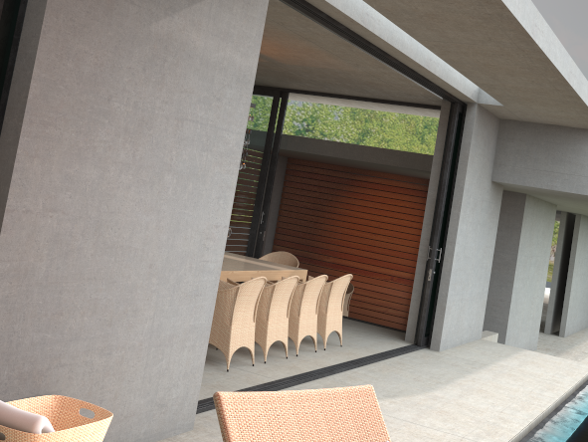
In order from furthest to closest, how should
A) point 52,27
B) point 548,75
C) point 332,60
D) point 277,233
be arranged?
point 277,233
point 332,60
point 548,75
point 52,27

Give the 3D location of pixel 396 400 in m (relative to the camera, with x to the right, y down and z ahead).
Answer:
(0.93, 1.62, 8.34)

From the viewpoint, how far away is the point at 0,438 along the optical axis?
4209 mm

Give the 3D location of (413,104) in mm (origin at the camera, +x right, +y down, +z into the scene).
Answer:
(1743, -1701, 12762)

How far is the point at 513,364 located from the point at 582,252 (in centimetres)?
1197

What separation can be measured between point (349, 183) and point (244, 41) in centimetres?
1133

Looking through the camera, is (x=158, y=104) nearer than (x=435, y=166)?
Yes

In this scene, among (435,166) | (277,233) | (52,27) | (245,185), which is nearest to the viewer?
(52,27)

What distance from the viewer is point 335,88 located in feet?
41.2

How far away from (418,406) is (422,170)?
583 centimetres

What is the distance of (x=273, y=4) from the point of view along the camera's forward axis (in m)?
7.44

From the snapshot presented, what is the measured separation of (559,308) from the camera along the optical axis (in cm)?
2296

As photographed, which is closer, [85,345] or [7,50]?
[7,50]

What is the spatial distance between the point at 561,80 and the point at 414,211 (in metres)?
7.87

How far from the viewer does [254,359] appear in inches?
349

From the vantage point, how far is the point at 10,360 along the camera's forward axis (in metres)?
4.44

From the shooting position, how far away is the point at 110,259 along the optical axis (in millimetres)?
5027

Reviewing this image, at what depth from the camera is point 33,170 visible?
14.2 feet

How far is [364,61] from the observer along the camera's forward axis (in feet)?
31.8

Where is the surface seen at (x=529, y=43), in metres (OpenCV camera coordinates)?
(1.98, -1.49, 7.30)

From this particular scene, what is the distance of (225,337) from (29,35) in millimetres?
4449

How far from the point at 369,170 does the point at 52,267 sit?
1275 centimetres

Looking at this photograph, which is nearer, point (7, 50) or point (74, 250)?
point (7, 50)
